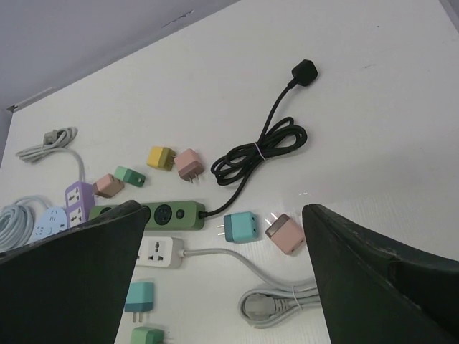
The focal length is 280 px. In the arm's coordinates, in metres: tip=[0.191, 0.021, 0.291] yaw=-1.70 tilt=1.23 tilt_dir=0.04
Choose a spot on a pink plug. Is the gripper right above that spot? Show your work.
Pink plug: pixel (187, 161)
Spot straight below the gripper: (310, 243)
Error right in the picture: about -0.197 m
Error up in the picture: about 0.145 m
Picture right, in the arm's axes = (cos(yaw), sin(yaw)) = (cos(-1.70), sin(-1.70)) = (-0.129, -0.992)
Picture up, in the arm's axes = (-sin(yaw), cos(yaw)) = (0.992, -0.129)
Move = error right * picture right + error up * picture up = -0.197 * (-0.129, -0.992) + 0.145 * (0.992, -0.129) = (0.169, 0.177) m
Goal = tip + move = (0.191, 0.021) + (0.169, 0.177) = (0.360, 0.198) m
Distance to move = sqrt(0.169^2 + 0.177^2) = 0.245 m
Lined up (within 0.02 m)? 0.245 >= 0.02, so no
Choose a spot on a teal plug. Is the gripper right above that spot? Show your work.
Teal plug: pixel (241, 228)
Spot straight below the gripper: (310, 243)
Error right in the picture: about -0.096 m
Error up in the picture: about 0.022 m
Picture right, in the arm's axes = (cos(yaw), sin(yaw)) = (cos(-1.70), sin(-1.70)) = (-0.129, -0.992)
Picture up, in the arm's axes = (-sin(yaw), cos(yaw)) = (0.992, -0.129)
Move = error right * picture right + error up * picture up = -0.096 * (-0.129, -0.992) + 0.022 * (0.992, -0.129) = (0.034, 0.092) m
Goal = tip + move = (0.191, 0.021) + (0.034, 0.092) = (0.225, 0.113) m
Distance to move = sqrt(0.034^2 + 0.092^2) = 0.098 m
Lined up (within 0.02 m)? 0.098 >= 0.02, so no
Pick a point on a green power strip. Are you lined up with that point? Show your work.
Green power strip: pixel (179, 215)
Spot straight below the gripper: (310, 243)
Error right in the picture: about -0.204 m
Error up in the picture: about 0.048 m
Picture right, in the arm's axes = (cos(yaw), sin(yaw)) = (cos(-1.70), sin(-1.70)) = (-0.129, -0.992)
Picture up, in the arm's axes = (-sin(yaw), cos(yaw)) = (0.992, -0.129)
Move = error right * picture right + error up * picture up = -0.204 * (-0.129, -0.992) + 0.048 * (0.992, -0.129) = (0.074, 0.196) m
Goal = tip + move = (0.191, 0.021) + (0.074, 0.196) = (0.265, 0.217) m
Distance to move = sqrt(0.074^2 + 0.196^2) = 0.210 m
Lined up (within 0.02 m)? 0.210 >= 0.02, so no
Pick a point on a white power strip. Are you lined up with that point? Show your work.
White power strip: pixel (158, 251)
Spot straight below the gripper: (310, 243)
Error right in the picture: about -0.241 m
Error up in the picture: about -0.009 m
Picture right, in the arm's axes = (cos(yaw), sin(yaw)) = (cos(-1.70), sin(-1.70)) = (-0.129, -0.992)
Picture up, in the arm's axes = (-sin(yaw), cos(yaw)) = (0.992, -0.129)
Move = error right * picture right + error up * picture up = -0.241 * (-0.129, -0.992) + (-0.009) * (0.992, -0.129) = (0.022, 0.240) m
Goal = tip + move = (0.191, 0.021) + (0.022, 0.240) = (0.213, 0.261) m
Distance to move = sqrt(0.022^2 + 0.240^2) = 0.241 m
Lined up (within 0.02 m)? 0.241 >= 0.02, so no
